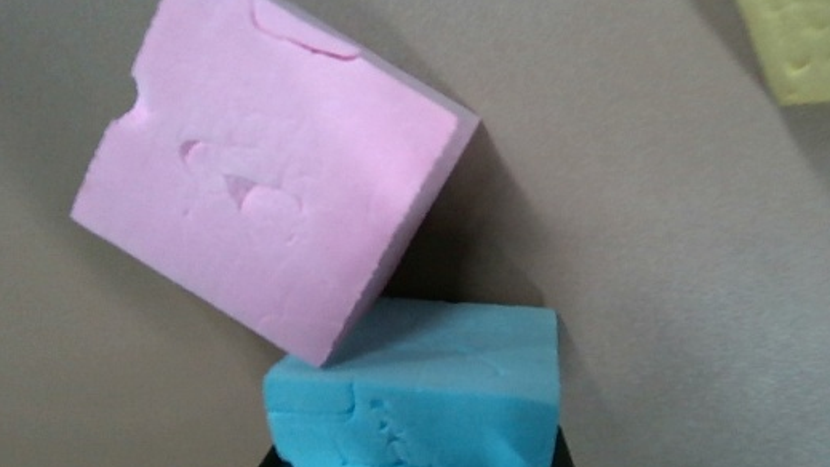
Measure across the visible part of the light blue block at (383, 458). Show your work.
Real size ≈ 5.8 cm
Edge pixels: (283, 458), (550, 458)
Apparent size = 550 - 283 = 267 px
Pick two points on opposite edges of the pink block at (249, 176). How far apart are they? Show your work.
Real size ≈ 6.1 cm
Edge pixels: (185, 287), (335, 32)
Apparent size = √((335 - 185)² + (287 - 32)²) = 296 px
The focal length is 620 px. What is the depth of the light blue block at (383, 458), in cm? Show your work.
Depth = focal length × real size / apparent size = 620 × 5.8 / 267 = 13.5 cm
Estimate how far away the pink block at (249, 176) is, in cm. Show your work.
Depth = focal length × real size / apparent size = 620 × 6.1 / 296 = 12.8 cm
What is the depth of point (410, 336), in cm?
14.8
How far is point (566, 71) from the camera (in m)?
0.169
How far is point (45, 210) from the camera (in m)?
0.196
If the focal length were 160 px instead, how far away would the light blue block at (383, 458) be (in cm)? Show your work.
Depth = focal length × real size / apparent size = 160 × 5.8 / 267 = 3.5 cm
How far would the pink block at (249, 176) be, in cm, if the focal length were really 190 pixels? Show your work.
Depth = focal length × real size / apparent size = 190 × 6.1 / 296 = 3.9 cm
